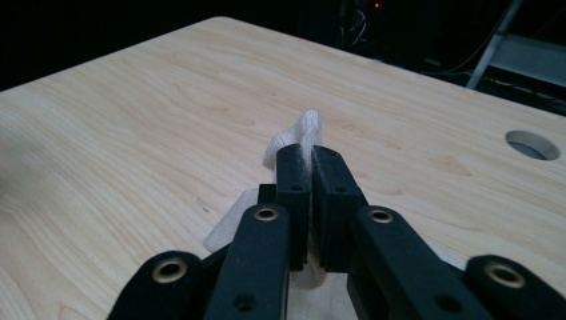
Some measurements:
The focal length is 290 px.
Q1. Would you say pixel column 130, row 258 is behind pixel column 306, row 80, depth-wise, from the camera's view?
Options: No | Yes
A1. No

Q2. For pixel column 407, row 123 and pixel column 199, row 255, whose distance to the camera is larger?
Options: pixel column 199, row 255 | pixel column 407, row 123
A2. pixel column 407, row 123

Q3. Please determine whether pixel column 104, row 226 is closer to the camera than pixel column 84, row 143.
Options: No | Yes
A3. Yes

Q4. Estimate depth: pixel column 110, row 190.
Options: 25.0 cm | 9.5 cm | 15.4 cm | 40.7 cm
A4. 25.0 cm

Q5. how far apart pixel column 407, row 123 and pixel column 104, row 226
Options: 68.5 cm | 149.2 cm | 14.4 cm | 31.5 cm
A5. 31.5 cm

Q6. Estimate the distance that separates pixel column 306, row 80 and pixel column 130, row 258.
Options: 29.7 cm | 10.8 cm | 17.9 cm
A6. 29.7 cm

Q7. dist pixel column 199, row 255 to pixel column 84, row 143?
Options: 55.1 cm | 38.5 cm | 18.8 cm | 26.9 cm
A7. 18.8 cm

